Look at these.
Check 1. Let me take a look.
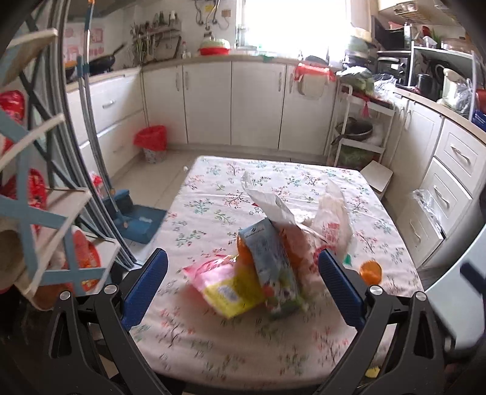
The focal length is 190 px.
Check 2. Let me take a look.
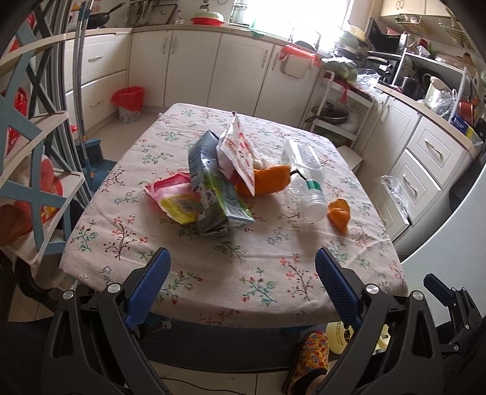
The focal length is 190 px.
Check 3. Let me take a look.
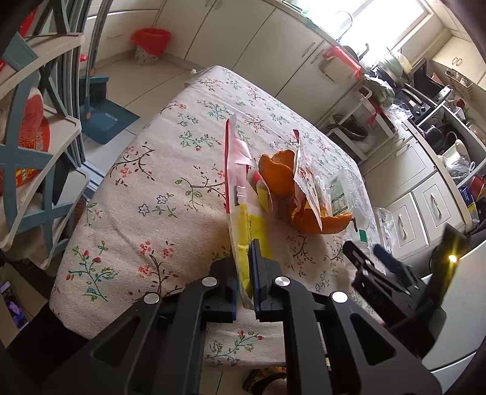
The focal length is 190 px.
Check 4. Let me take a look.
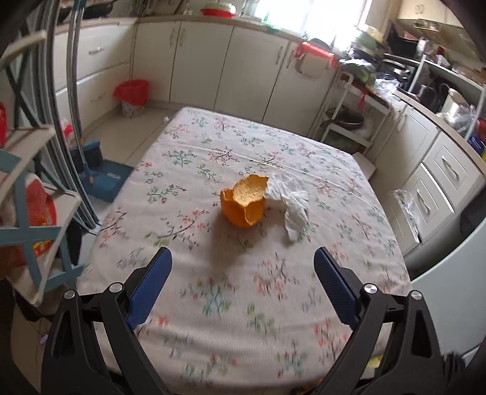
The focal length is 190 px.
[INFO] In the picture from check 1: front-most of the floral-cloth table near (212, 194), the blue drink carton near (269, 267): blue drink carton
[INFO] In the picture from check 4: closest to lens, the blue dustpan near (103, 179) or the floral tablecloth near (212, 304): floral tablecloth
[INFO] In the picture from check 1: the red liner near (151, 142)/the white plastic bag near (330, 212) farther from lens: red liner
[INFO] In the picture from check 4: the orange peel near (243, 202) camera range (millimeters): 207
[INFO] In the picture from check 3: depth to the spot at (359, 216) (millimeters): 227
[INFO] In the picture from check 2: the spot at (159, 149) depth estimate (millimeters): 303
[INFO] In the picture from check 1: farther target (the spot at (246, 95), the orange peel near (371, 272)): spot at (246, 95)
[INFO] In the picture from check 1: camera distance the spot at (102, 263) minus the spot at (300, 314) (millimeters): 127
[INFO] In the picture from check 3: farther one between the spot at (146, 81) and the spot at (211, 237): spot at (146, 81)
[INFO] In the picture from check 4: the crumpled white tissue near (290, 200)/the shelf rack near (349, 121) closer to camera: crumpled white tissue
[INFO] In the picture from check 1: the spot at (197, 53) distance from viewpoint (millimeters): 1234
